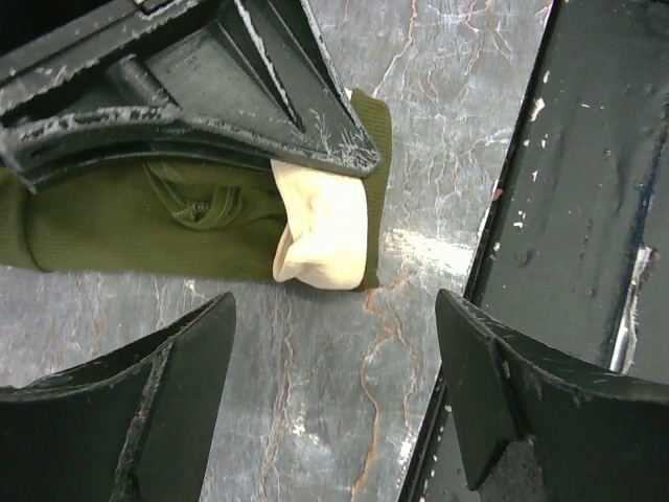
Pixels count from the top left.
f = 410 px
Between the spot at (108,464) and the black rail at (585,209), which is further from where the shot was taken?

The black rail at (585,209)

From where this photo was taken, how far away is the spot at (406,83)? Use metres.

Approx. 0.207 metres

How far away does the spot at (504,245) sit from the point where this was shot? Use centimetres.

Approx. 19.0 centimetres

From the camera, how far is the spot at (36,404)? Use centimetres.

Approx. 5.3 centimetres

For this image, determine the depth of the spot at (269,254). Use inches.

Approx. 7.5 inches

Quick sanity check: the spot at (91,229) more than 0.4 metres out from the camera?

Nope

